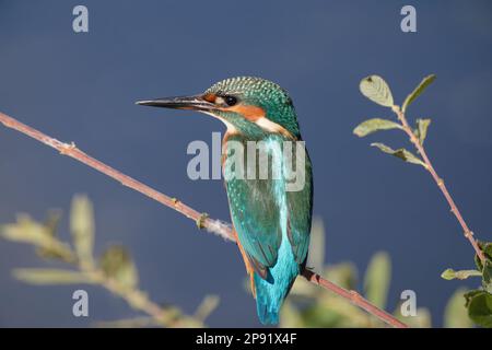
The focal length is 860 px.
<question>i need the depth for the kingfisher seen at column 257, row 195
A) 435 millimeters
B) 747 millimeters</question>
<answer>A) 435 millimeters</answer>
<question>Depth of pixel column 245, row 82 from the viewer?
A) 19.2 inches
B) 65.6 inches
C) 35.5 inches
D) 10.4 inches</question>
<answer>A) 19.2 inches</answer>
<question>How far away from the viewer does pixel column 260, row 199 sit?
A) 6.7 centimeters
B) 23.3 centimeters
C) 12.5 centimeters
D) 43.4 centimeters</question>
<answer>D) 43.4 centimeters</answer>
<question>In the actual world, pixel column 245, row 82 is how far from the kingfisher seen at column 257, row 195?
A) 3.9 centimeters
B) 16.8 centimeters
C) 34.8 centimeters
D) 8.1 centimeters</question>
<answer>D) 8.1 centimeters</answer>
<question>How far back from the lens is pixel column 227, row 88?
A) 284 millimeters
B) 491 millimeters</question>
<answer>B) 491 millimeters</answer>
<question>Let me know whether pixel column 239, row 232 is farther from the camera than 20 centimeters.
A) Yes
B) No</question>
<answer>A) Yes</answer>
